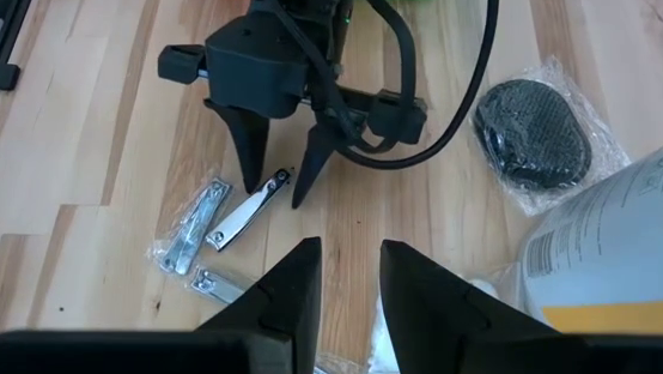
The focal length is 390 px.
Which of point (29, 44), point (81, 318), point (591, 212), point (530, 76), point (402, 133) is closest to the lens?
point (591, 212)

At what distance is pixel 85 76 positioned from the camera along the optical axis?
13.85 inches

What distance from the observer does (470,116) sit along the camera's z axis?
1.042ft

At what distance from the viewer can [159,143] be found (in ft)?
1.064

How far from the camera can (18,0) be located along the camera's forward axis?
387mm

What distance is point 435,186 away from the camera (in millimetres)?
300

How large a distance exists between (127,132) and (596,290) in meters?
0.348

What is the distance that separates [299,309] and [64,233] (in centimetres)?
31.6

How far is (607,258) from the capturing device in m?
0.175

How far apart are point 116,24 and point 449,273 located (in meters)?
0.414

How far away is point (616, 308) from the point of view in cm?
17.9

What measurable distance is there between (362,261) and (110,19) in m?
0.339

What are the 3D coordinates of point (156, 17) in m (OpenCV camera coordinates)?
(-0.173, -0.167, 0.372)

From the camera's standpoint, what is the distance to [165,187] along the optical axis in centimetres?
31.0

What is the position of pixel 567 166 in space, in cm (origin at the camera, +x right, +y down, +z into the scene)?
(17.4, -1.5, 29.1)

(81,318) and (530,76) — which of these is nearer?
(81,318)

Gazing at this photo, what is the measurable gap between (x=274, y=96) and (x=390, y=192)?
0.132 metres

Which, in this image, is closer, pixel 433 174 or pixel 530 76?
pixel 433 174

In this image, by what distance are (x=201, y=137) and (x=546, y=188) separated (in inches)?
10.73

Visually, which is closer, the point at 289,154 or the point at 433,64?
the point at 289,154

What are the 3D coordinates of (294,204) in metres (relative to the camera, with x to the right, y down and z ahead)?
(-0.028, 0.013, 0.289)

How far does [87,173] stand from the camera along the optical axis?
0.318 m

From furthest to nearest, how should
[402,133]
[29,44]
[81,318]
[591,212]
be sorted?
[29,44], [81,318], [402,133], [591,212]
